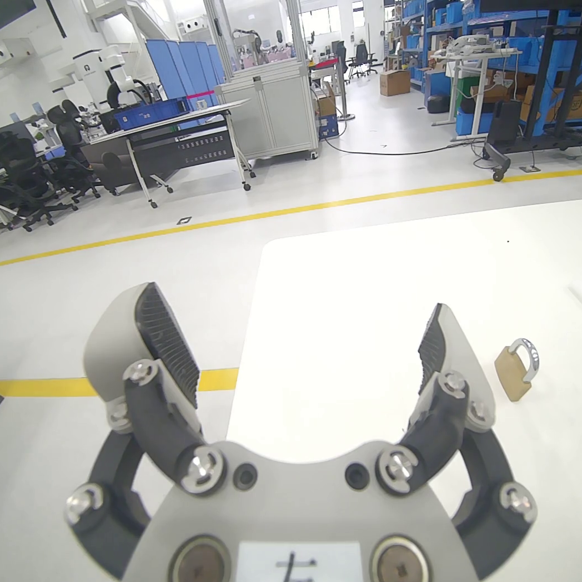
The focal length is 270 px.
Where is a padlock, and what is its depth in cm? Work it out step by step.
Position in the image: (511, 376)
Opposite edges: (508, 346), (529, 389)
Size in the image = √((529 - 508)² + (389 - 346)²) = 48 px
True size ≈ 4.3 cm
Distance from the camera = focal length × true size / size in the image = 270 × 4.3 / 48 = 24.2 cm
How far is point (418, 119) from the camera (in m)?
3.522
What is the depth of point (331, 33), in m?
5.714
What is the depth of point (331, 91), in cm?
346.3
